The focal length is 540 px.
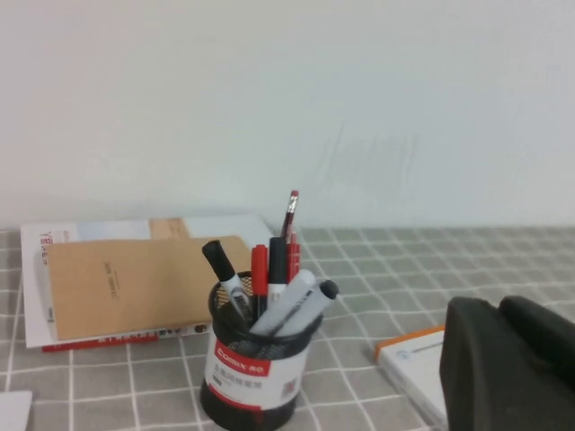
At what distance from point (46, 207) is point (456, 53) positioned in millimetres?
542

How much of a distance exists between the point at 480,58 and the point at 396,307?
342 millimetres

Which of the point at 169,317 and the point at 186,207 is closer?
the point at 169,317

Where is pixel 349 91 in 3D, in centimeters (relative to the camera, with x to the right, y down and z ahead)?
(8.4, -16.5, 68.1)

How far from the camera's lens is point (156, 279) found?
565 millimetres

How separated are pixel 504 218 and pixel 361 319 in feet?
1.29

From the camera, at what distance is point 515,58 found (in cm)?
72.6

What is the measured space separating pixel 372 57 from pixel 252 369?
423mm

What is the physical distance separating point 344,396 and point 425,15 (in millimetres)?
451

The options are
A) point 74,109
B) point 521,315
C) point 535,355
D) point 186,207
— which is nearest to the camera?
point 535,355

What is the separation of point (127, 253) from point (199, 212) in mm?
140

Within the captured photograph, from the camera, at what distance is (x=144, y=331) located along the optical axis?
0.51 m

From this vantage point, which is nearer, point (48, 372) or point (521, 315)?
point (521, 315)

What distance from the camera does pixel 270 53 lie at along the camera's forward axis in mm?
628

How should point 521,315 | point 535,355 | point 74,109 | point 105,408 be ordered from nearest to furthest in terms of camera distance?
point 535,355 < point 521,315 < point 105,408 < point 74,109

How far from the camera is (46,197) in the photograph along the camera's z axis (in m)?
0.65

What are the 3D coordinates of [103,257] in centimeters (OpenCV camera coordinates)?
(-19.0, 3.7, 58.4)

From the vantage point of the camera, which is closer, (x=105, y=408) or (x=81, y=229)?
(x=105, y=408)

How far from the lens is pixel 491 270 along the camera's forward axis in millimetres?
767

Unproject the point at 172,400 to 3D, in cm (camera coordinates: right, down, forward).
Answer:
(-9.3, 15.1, 46.5)

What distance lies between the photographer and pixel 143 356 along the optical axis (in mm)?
506

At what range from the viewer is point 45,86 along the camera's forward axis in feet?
1.90

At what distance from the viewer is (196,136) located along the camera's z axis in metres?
0.66
